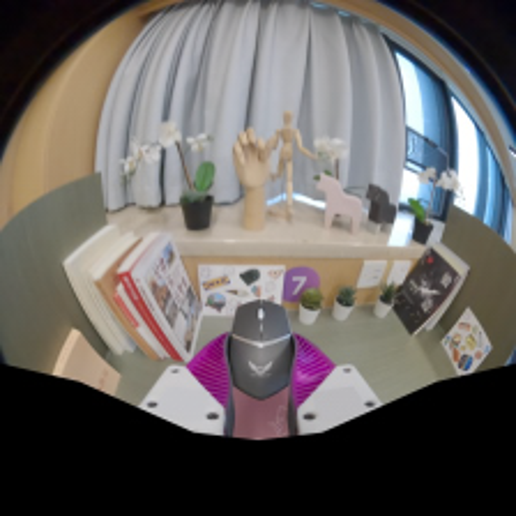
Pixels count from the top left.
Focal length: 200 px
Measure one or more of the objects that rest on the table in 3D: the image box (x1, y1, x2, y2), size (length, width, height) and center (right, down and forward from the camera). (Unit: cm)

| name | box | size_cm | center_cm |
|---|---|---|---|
| small potted plant | [299, 288, 322, 325] | [5.5, 3.8, 9.4] | [13.7, 13.4, 51.0] |

